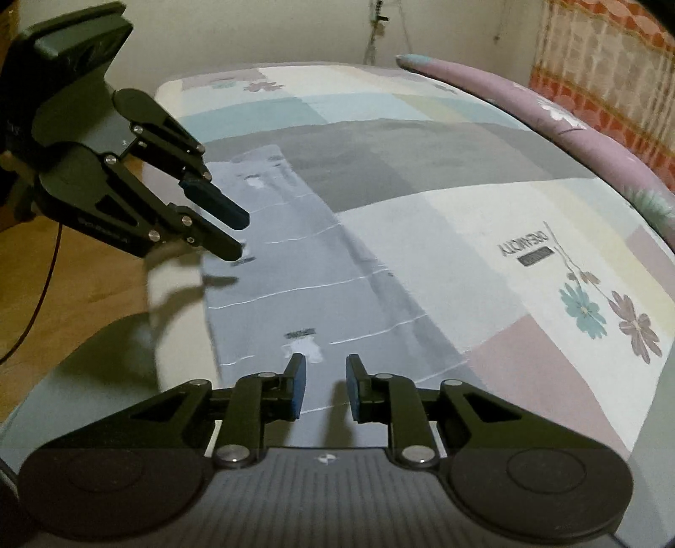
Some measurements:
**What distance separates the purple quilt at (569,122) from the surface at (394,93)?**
Just about 54.0 centimeters.

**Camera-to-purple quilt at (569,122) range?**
Depth: 61.5 centimeters.

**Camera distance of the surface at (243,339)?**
It's roughly 19.5 centimeters from the lens.

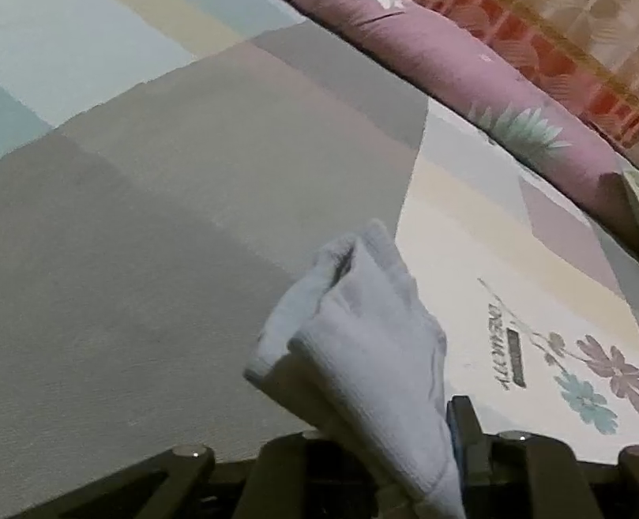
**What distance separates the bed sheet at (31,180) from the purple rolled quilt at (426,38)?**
Just about 79.4 centimeters.

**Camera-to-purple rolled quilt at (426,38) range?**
Depth: 93.7 centimeters.

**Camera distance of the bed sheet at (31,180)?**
It's roughly 29.5 centimeters from the lens.

